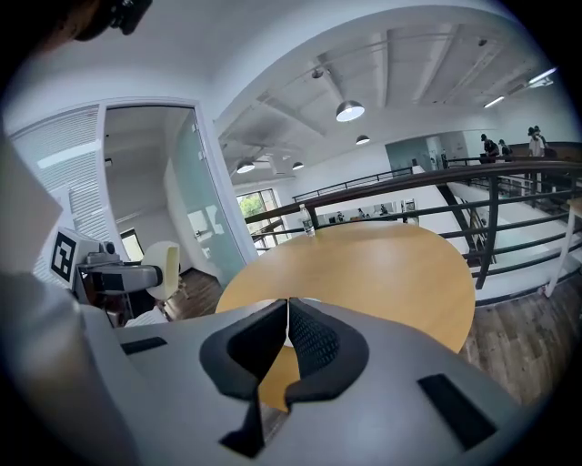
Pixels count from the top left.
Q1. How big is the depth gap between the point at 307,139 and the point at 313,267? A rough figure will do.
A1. 4.9 meters

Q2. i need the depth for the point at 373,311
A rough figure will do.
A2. 0.3 meters

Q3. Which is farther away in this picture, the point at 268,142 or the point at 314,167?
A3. the point at 314,167

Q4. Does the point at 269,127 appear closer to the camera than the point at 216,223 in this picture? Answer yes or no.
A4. no

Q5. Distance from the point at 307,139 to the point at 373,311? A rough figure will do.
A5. 6.7 meters

